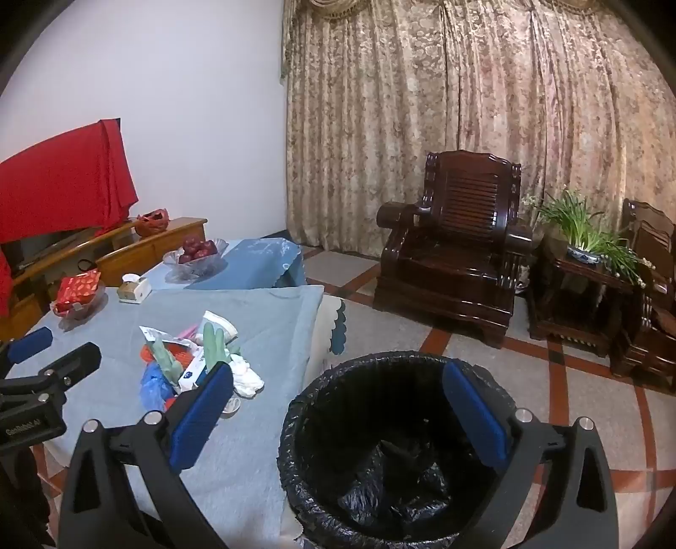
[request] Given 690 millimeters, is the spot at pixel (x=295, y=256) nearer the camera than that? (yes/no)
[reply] No.
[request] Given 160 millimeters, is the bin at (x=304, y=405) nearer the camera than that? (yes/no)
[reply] No.
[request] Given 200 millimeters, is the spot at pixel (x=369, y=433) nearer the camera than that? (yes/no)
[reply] No.
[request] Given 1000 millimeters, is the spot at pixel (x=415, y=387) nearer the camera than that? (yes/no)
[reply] Yes.
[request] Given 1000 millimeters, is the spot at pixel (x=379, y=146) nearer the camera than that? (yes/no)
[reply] No.
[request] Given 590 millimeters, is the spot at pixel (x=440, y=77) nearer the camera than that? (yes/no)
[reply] No.
